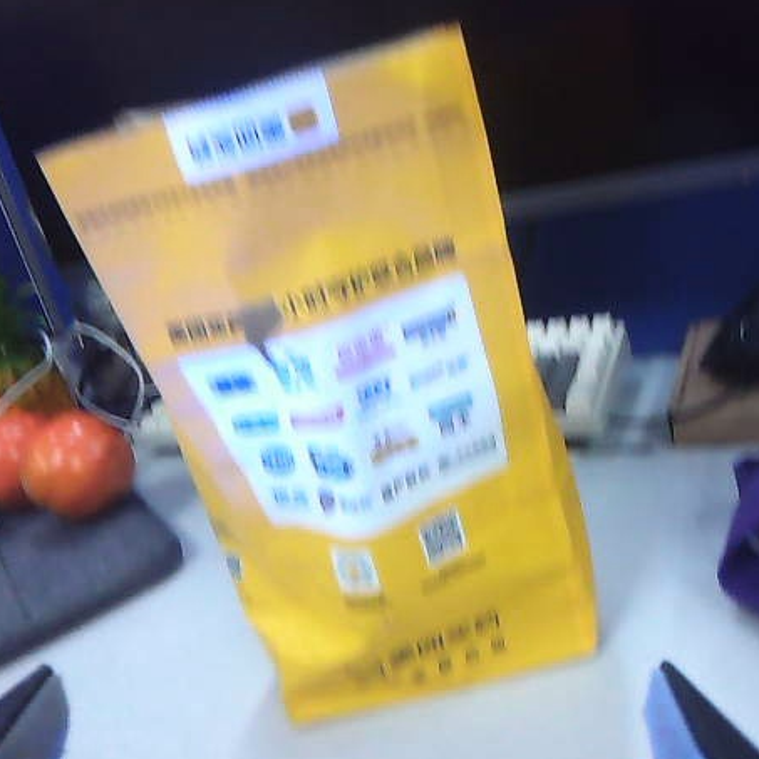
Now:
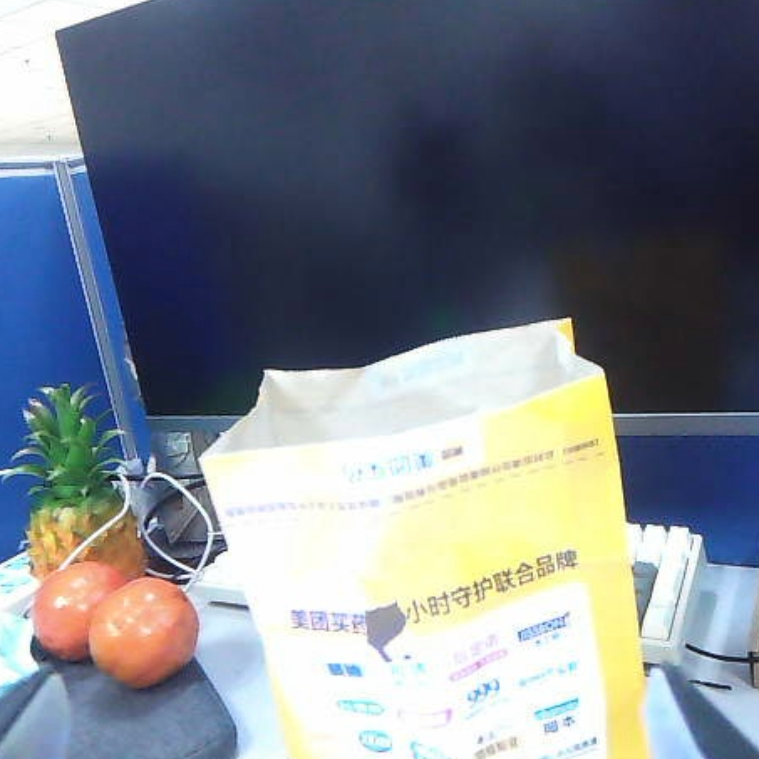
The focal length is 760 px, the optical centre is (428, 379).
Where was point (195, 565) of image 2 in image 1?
[130, 415]
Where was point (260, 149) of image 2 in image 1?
out of view
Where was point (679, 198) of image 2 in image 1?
out of view
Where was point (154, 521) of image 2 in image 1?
[89, 387]
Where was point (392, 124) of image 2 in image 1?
out of view
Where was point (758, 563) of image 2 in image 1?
[680, 348]
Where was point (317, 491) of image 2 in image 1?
[167, 180]
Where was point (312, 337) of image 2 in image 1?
hidden
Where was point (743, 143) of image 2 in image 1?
out of view
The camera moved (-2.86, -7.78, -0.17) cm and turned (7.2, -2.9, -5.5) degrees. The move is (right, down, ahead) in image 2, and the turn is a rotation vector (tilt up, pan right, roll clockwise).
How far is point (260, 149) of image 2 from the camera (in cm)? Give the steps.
In image 1: out of view, so can't triangulate
Estimated depth ≈ 59.9 cm
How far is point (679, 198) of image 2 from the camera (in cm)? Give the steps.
In image 1: out of view, so can't triangulate
Estimated depth ≈ 48.0 cm
